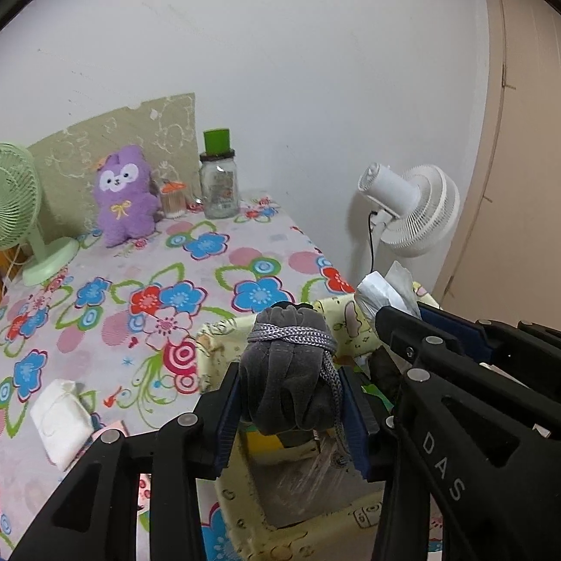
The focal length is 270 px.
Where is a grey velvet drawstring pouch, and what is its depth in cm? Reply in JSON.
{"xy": [288, 371], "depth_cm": 10.4}
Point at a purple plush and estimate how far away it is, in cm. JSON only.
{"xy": [124, 194], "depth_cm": 42.5}
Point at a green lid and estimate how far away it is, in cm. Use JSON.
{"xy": [217, 142], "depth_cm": 42.6}
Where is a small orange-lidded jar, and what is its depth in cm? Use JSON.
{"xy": [173, 199], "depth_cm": 51.1}
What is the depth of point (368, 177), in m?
0.617
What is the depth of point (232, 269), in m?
0.393
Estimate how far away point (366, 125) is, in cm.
62.0
